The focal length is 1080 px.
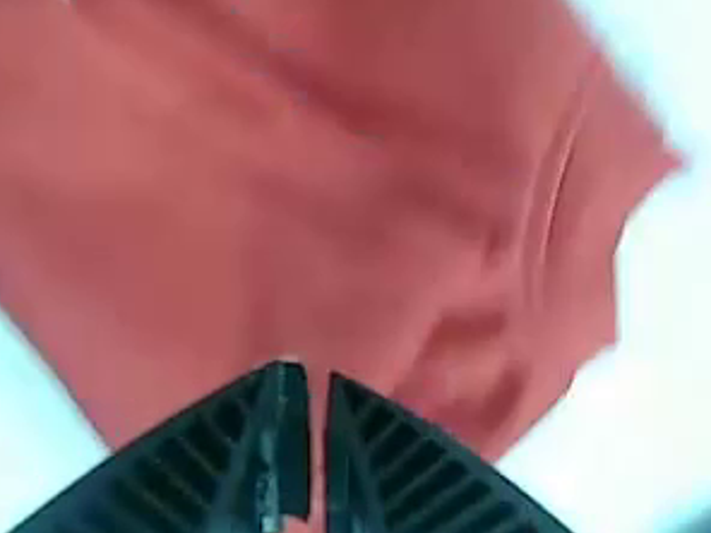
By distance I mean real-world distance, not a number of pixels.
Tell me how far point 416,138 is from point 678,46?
58 mm

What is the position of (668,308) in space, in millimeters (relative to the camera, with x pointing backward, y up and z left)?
(-236, -9, -68)

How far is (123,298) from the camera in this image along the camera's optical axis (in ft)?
0.732

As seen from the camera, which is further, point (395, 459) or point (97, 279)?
point (97, 279)

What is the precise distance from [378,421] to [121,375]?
0.368 ft

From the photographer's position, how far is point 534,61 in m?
0.222

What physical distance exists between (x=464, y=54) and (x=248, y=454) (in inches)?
4.95

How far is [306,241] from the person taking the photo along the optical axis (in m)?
0.225

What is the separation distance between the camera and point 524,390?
0.774ft

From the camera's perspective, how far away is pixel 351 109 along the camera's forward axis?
0.220m

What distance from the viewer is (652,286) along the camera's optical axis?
0.234 m

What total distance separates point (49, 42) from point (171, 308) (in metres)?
0.058

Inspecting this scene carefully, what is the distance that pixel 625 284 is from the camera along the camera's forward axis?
0.234 m

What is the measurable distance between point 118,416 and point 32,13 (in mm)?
84

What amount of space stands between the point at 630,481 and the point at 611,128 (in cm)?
7.9

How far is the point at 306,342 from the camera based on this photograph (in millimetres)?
229

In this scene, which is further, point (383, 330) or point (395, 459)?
point (383, 330)

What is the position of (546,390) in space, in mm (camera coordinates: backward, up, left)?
(-236, -27, -42)

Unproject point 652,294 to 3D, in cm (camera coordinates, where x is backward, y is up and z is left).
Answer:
(-23.5, -0.6, -6.4)

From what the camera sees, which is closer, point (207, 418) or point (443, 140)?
point (207, 418)

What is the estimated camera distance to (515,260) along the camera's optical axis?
23.0cm
